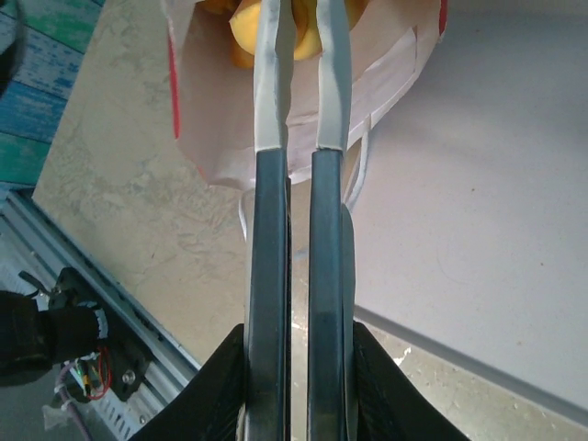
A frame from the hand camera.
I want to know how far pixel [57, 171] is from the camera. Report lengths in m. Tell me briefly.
That's 0.534 meters.
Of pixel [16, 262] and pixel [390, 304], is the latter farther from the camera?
no
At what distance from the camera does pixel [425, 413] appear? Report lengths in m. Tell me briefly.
Its depth is about 0.054 meters.
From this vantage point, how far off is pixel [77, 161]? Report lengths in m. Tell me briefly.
About 0.511 meters.
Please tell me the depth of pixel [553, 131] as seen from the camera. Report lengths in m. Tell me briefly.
0.248 meters from the camera.
